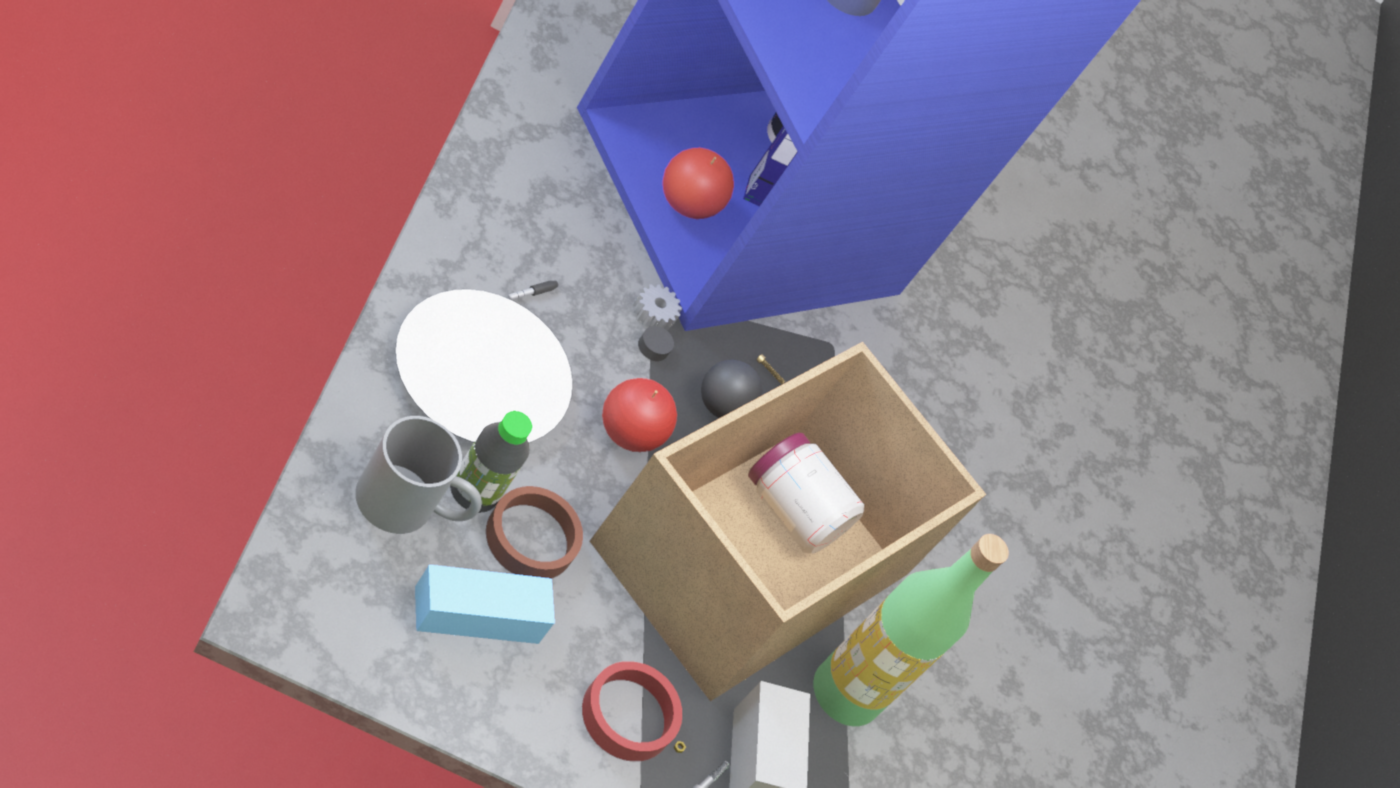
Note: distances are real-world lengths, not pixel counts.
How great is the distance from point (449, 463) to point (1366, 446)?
1.149 meters

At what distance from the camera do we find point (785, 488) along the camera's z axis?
2.376 m

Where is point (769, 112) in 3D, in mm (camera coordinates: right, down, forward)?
(81, -329, 2736)

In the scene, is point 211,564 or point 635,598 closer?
point 635,598

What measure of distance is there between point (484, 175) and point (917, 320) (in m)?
0.525

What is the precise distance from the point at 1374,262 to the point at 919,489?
908 millimetres

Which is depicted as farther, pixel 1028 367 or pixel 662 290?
pixel 1028 367

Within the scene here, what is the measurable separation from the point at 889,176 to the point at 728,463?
33.8 cm

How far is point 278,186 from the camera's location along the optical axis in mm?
3519

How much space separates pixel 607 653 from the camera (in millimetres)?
2259

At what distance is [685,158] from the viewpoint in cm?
254.9

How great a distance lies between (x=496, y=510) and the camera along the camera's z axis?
2267 mm

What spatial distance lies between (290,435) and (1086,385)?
46.21 inches

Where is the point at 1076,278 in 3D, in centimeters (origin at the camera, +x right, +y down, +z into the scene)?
(45.4, -13.9, 281.6)

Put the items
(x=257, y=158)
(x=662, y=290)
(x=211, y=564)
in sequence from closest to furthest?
(x=662, y=290) → (x=211, y=564) → (x=257, y=158)

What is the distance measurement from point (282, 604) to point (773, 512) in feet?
1.740

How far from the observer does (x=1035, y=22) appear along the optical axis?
224.0cm

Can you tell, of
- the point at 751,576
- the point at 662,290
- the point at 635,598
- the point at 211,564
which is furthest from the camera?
the point at 211,564

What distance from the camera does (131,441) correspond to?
3182 mm

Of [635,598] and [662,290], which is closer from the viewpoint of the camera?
[635,598]

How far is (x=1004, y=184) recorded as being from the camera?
285.6 cm

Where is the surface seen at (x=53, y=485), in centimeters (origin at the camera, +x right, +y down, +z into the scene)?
(-85.7, 12.1, 309.9)

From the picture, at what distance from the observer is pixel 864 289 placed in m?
2.624
